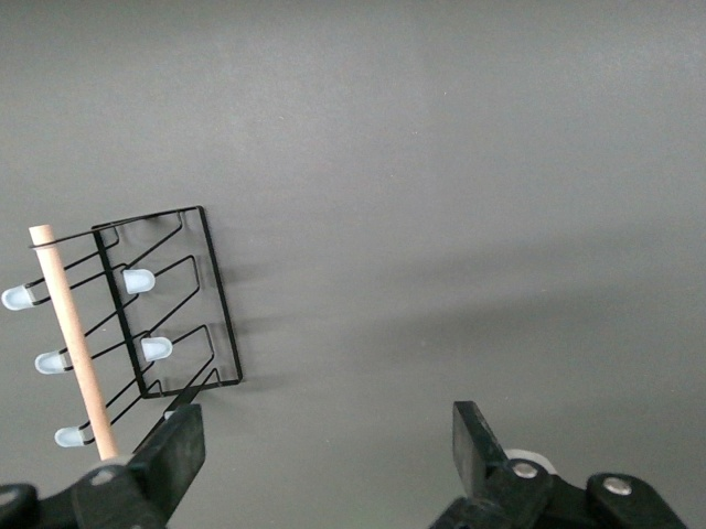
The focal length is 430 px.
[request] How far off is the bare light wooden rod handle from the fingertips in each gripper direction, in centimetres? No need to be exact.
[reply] Measured from the fingertips in the gripper frame, the bare light wooden rod handle lies 23 centimetres to the left, 6 centimetres up and 18 centimetres forward.
